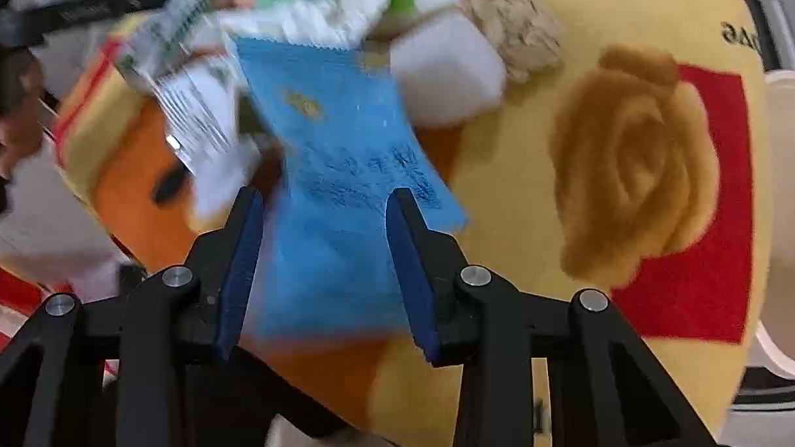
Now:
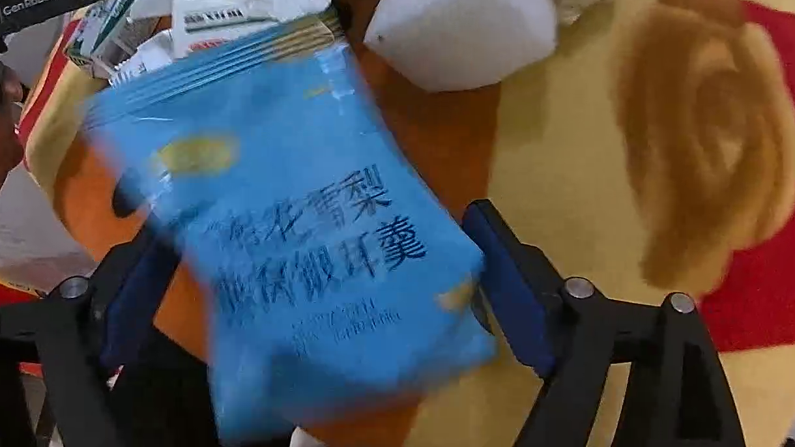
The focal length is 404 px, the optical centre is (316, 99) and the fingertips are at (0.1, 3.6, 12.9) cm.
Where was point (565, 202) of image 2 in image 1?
[501, 212]
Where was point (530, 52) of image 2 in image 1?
[482, 104]
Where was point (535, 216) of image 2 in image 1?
[477, 221]
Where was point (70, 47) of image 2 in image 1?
[121, 61]
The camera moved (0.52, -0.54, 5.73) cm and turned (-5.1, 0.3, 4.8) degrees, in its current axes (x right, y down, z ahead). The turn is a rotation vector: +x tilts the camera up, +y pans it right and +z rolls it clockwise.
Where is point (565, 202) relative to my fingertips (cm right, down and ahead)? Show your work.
In image 1: (501, 212)
Lens distortion: too large to triangulate
Estimated depth ≈ 11.3 cm
Right of the camera ≈ 8.3 cm
Down from the camera ≈ 3.5 cm
Offset = (right, down, depth) - fingertips = (8.3, 3.5, 11.3) - (0.1, 3.6, 12.9) = (8.2, -0.1, -1.6) cm
Between the fingers? no
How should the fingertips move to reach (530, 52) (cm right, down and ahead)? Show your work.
In image 1: (482, 104)
Lens distortion: too large to triangulate
Estimated depth ≈ 11.6 cm
Right of the camera ≈ 6.9 cm
Down from the camera ≈ -1.5 cm
Offset = (right, down, depth) - fingertips = (6.9, -1.5, 11.6) - (0.1, 3.6, 12.9) = (6.8, -5.1, -1.3) cm
Between the fingers? no
